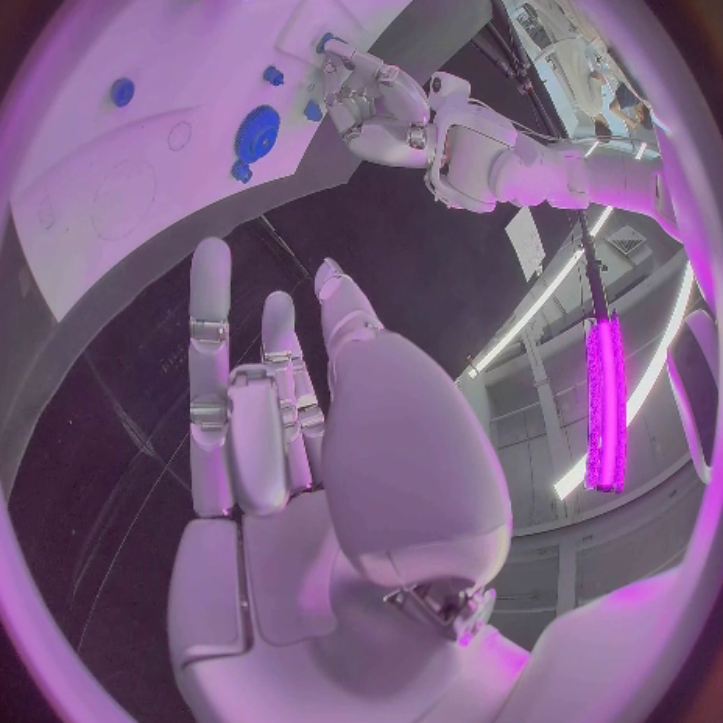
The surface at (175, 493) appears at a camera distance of 17.0 inches.
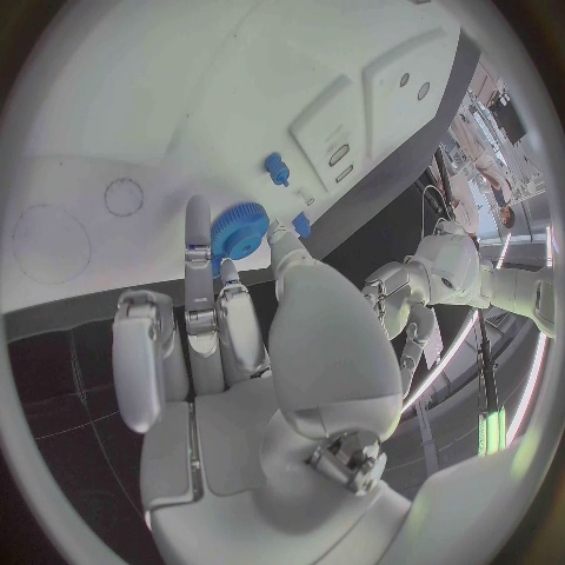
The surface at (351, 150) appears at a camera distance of 5.1 inches.
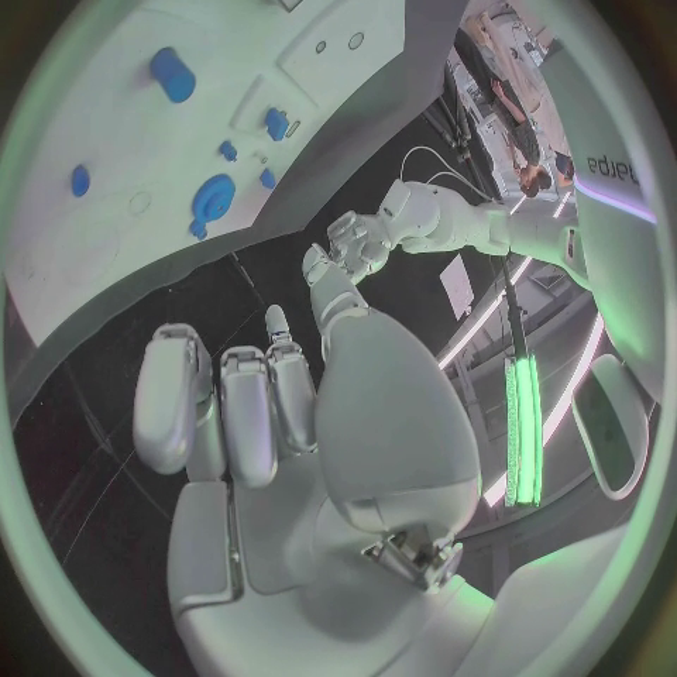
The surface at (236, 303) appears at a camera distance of 34.8 inches.
